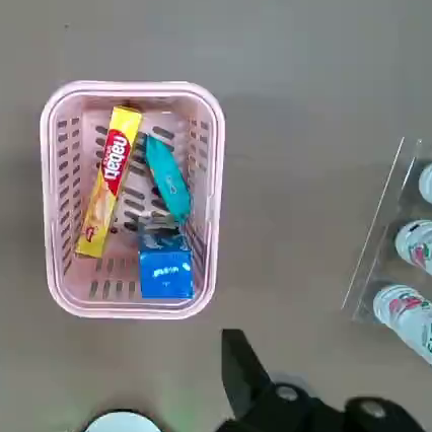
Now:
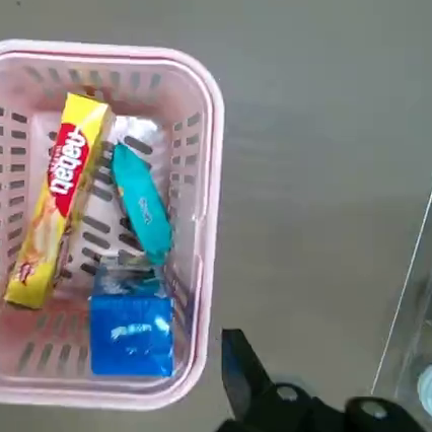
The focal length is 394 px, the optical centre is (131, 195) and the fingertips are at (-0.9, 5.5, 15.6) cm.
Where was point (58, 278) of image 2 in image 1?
[109, 235]
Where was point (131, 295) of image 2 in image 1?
[165, 249]
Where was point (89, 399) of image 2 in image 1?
[139, 313]
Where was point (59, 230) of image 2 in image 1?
[111, 204]
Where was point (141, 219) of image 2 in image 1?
[168, 191]
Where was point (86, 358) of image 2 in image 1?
[135, 289]
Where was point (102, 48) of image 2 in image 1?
[140, 85]
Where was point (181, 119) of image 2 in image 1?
[195, 118]
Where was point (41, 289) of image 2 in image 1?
[100, 244]
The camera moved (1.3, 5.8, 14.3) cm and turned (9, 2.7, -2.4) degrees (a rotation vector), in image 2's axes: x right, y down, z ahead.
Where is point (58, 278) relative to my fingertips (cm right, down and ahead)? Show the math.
Same point in image 1: (109, 235)
Lens distortion: small
Corrected for the turn = (109, 235) rotated by (-9, -2.7, 2.4) degrees = (86, 298)
Shift in x = 86 - 58 = 28 px
Pixels from centre = 86 - 131 = -45 px
Depth = (focal length * move right - pixels from centre * move ahead) / shift = (394 * 1.3 - (-45) * 14.3) / 28 = (512.2 - (-643.5)) / 28 = 1155.7 / 28 = 41.3 cm
Right of the camera = (x - centre x) * depth / focal length = (58 - 131) * 41.3 / 394 = -7.7 cm
Down from the camera = (y - centre y) * depth / focal length = (278 - 195) * 41.3 / 394 = 8.7 cm
Offset = (right, down, depth) - fingertips = (-7.7, 8.7, 41.3) - (-0.9, 5.5, 15.6) = (-6.8, 3.2, 25.7) cm
Between the fingers? no
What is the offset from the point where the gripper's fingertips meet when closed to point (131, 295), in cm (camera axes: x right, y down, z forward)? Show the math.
Same point in image 1: (165, 249)
Lens distortion: small
Corrected for the turn = (165, 249) rotated by (-9, -2.7, 2.4) degrees = (143, 315)
Shift in y = 315 - 295 = 20 px
Pixels from centre = 315 - 195 = 120 px
Depth = (focal length * move down - pixels from centre * move ahead) / shift = (394 * 5.8 - 120 * 14.3) / 20 = (2285.2 - 1716) / 20 = 569.2 / 20 = 28.5 cm
Right of the camera = (x - centre x) * depth / focal length = (131 - 131) * 28.5 / 394 = 0.0 cm
Down from the camera = (y - centre y) * depth / focal length = (295 - 195) * 28.5 / 394 = 7.2 cm
Offset = (right, down, depth) - fingertips = (0.0, 7.2, 28.5) - (-0.9, 5.5, 15.6) = (0.9, 1.7, 12.9) cm
Between the fingers? no
